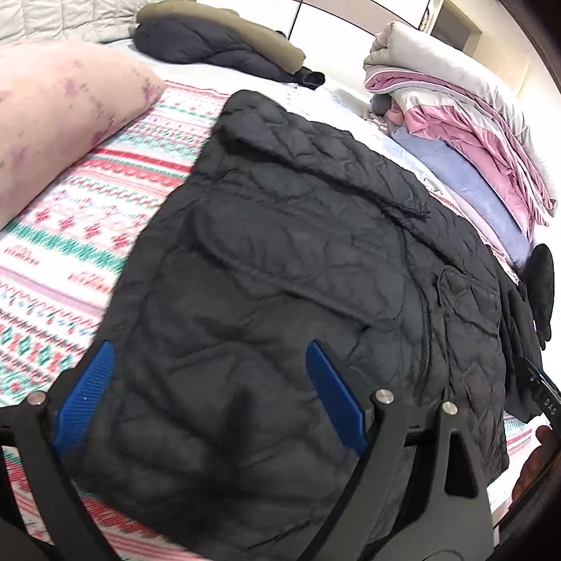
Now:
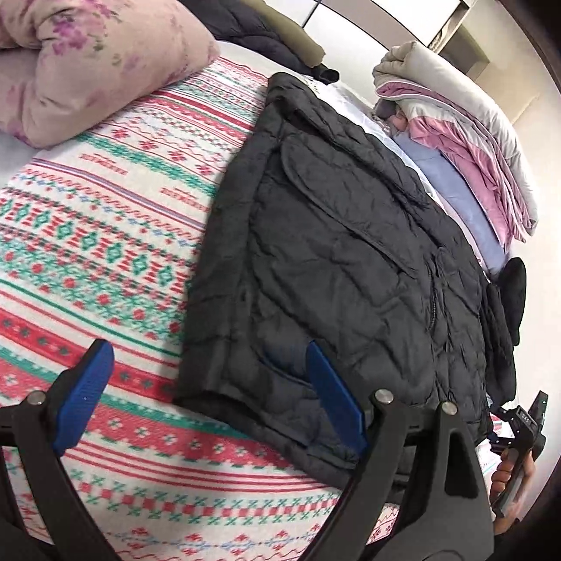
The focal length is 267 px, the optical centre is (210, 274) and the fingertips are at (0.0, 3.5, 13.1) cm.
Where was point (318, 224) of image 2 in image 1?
[235, 293]
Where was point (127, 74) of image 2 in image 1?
[18, 168]
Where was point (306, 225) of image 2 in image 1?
[211, 300]
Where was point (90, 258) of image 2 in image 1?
[6, 351]
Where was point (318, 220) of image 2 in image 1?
[236, 287]
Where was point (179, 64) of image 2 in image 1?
[96, 123]
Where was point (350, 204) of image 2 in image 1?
[288, 255]
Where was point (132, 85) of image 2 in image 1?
[34, 173]
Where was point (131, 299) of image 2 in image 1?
[36, 386]
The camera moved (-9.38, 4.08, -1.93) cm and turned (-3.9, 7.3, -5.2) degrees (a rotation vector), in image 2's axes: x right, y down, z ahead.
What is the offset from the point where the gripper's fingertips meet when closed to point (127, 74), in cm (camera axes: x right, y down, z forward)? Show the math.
Match in image 1: (18, 168)
Lens distortion: too large to triangulate
Depth ~ 14.8 cm
Right of the camera ~ -6.1 cm
Down from the camera ~ -14.7 cm
Offset = (right, down, depth) - fingertips = (-6.1, -14.7, 14.8) - (0.0, 3.5, 13.1) = (-6.1, -18.2, 1.7) cm
Is that point where the fingertips would close? no
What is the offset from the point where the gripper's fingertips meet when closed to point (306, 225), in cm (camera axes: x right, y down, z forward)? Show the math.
Match in image 1: (211, 300)
Lens distortion: small
Without the rotation = (211, 300) rotated by (3.9, -7.3, 5.2) degrees = (175, 280)
Parallax in x = 175 - 306 = -131 px
Pixels from centre = 175 - 210 = -35 px
Depth = (focal length * move right - pixels from centre * move ahead) / parallax = (267 * (-9.38) - (-35) * (-1.93)) / (-131) = (-2504.46 - 67.55) / (-131) = -2572.01 / (-131) = 19.6 cm
Right of the camera ~ 7.5 cm
Down from the camera ~ -3.8 cm
Offset = (right, down, depth) - fingertips = (7.5, -3.8, 19.6) - (0.0, 3.5, 13.1) = (7.5, -7.3, 6.5) cm
Is that point where the fingertips would close? no
